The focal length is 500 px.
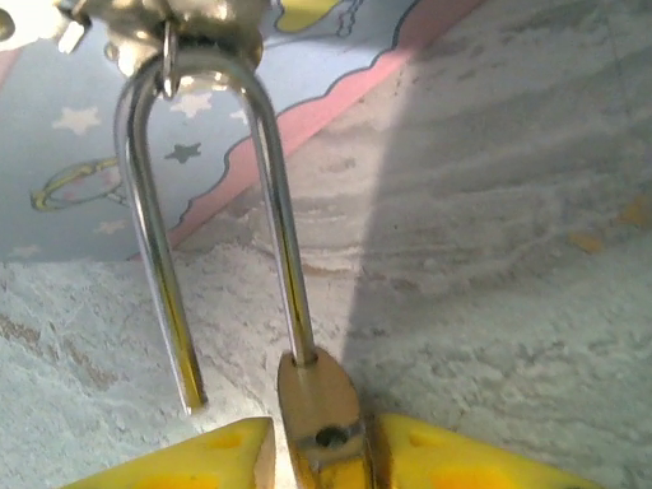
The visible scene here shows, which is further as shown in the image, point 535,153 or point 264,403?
point 264,403

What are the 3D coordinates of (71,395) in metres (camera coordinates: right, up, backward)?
(-0.090, -0.053, -0.171)

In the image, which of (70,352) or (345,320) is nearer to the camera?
(345,320)

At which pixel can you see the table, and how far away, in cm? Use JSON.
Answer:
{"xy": [539, 268], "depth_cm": 7.7}

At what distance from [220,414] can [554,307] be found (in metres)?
0.081

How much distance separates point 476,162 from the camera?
0.275ft

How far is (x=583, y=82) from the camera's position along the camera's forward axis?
7.5 centimetres

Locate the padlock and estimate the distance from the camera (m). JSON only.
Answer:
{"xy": [327, 414], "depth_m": 0.076}

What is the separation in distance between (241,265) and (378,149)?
0.044 meters

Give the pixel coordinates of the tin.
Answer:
(54, 140)

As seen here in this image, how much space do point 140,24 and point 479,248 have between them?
2.35 inches

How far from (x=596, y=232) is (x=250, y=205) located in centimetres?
7.1

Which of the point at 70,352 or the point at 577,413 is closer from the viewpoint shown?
the point at 577,413

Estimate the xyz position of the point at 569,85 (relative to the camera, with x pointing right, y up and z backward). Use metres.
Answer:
(0.036, 0.024, -0.076)

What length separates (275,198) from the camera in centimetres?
7.6

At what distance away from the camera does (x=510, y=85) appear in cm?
8.1

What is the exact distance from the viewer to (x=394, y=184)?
9.3 centimetres

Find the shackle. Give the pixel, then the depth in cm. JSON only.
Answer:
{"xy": [279, 210], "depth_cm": 7.7}

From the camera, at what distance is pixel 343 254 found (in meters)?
0.099

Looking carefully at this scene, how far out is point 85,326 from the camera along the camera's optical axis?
165 mm

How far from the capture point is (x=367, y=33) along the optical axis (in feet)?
0.277
